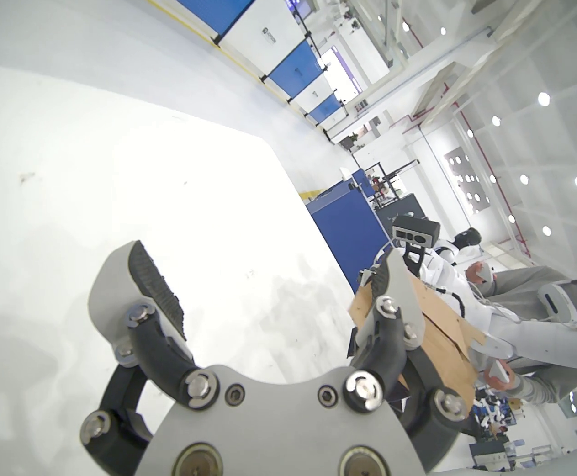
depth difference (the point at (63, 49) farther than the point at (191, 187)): 23.7 inches
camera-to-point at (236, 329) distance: 10.8 inches
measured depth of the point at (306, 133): 194.7 inches
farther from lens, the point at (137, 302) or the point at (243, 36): the point at (243, 36)
